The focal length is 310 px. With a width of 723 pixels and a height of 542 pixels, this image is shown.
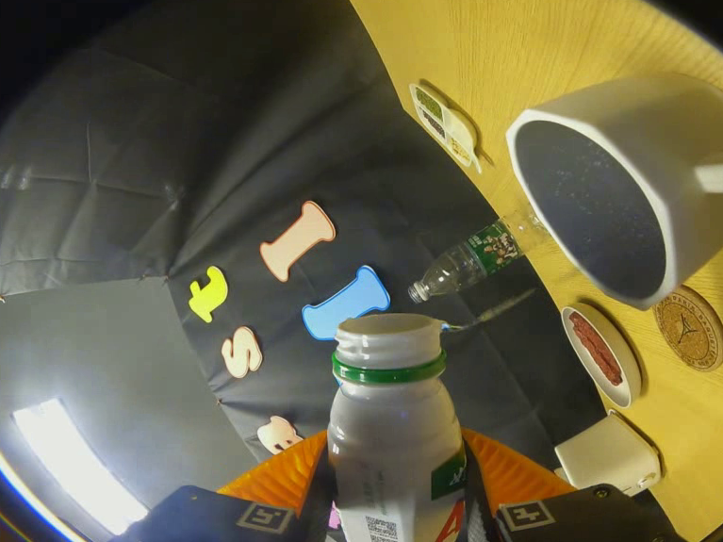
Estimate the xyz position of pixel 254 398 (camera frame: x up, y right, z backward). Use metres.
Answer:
(-0.539, -0.429, -1.044)

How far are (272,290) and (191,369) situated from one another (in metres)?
0.665

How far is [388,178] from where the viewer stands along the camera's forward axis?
2.780ft

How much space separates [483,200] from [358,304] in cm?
47.0

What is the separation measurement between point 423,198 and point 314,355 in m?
0.623

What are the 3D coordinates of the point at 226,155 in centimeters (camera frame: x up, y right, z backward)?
(40.4, -40.7, -80.2)

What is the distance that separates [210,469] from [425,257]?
1481 mm

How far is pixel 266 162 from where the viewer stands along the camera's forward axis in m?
0.904

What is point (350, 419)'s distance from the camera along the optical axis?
9.2 centimetres

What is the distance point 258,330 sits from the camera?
3.376 ft

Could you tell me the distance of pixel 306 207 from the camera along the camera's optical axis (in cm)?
95.3

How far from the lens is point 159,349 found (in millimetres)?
1208

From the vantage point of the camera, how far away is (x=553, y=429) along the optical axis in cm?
58.0

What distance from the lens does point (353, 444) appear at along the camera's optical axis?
0.290 ft

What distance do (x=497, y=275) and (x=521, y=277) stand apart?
6.2cm

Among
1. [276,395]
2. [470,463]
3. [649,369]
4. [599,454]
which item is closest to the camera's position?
[470,463]

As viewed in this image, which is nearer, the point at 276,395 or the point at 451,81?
the point at 451,81

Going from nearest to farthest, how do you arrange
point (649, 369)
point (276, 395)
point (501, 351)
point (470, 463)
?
point (470, 463)
point (649, 369)
point (501, 351)
point (276, 395)

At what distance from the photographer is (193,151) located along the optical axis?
71.0cm

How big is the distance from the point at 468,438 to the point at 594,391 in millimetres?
738

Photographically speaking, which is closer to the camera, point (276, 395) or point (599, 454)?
point (599, 454)

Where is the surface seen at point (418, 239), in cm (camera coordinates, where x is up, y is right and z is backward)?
(9.6, 14.7, -80.2)

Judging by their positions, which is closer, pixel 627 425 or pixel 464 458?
pixel 464 458
